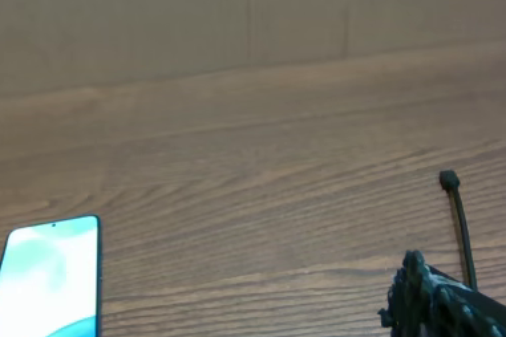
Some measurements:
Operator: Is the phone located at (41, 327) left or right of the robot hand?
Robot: left
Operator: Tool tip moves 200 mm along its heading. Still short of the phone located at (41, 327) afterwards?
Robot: No
